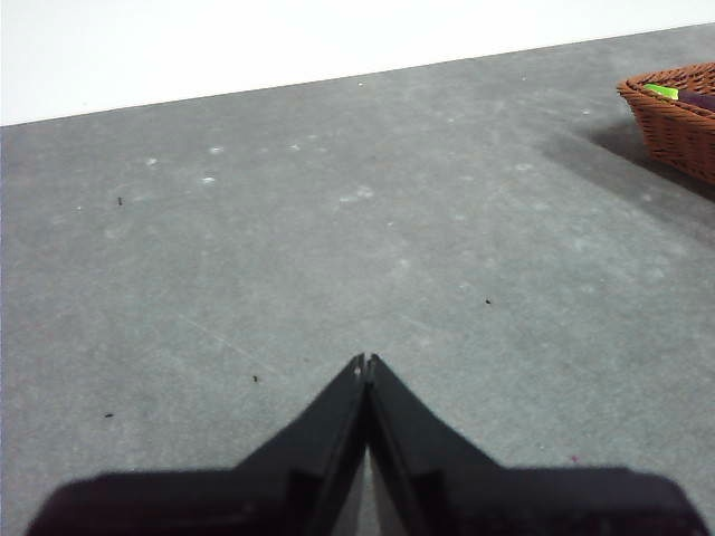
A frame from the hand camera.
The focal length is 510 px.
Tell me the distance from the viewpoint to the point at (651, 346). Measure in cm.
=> 27.8 cm
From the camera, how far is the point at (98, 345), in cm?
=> 29.7 cm
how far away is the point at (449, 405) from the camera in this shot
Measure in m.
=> 0.251 m
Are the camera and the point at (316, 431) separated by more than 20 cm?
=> No
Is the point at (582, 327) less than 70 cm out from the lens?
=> Yes
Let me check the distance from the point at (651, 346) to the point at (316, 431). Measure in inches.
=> 9.8 in
